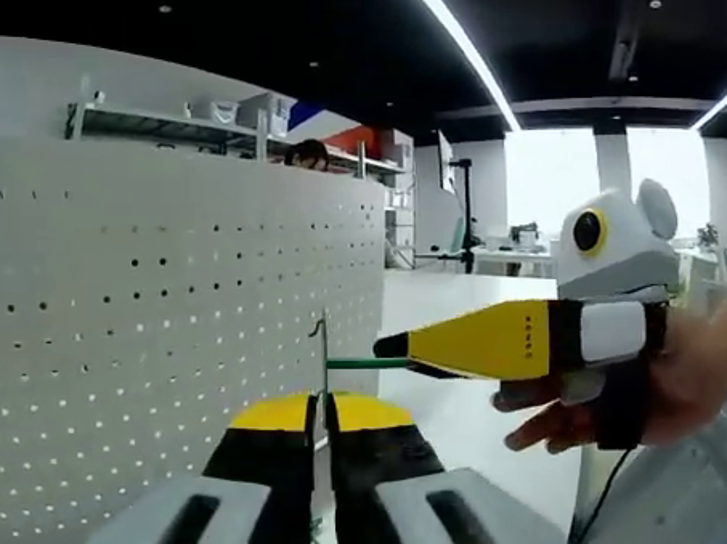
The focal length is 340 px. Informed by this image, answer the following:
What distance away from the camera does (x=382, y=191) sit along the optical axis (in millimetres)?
508

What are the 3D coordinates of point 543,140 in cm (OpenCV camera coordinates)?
(313.2, -209.1, 487.8)

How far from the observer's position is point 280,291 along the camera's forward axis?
0.348 m

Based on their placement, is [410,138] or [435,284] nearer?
[435,284]

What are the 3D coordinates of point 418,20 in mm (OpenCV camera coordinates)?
(568, -2167, 2362)

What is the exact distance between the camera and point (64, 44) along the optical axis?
134.6 centimetres

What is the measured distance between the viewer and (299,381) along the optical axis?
38.9cm

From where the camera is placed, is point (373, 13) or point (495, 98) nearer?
point (373, 13)

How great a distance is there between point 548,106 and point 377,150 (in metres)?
2.766

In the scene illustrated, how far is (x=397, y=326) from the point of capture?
3.342 ft

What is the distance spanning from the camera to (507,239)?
3.802 metres

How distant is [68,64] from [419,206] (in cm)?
509.9

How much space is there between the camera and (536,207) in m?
5.038

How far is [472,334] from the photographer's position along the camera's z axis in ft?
0.372

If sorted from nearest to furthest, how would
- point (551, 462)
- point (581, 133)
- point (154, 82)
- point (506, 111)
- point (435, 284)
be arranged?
point (551, 462), point (435, 284), point (154, 82), point (506, 111), point (581, 133)

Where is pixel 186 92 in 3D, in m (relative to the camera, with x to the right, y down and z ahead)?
(-1.516, -1.562, 2.374)

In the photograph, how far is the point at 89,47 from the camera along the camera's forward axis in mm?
1531

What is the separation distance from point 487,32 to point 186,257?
11.752ft

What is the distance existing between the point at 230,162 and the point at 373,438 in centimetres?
27.2

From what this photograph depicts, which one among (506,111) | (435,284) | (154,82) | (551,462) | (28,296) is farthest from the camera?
(506,111)

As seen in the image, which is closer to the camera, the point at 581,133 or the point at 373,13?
the point at 373,13

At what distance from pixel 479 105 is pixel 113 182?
5.240 metres

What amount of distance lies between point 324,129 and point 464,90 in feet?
6.484
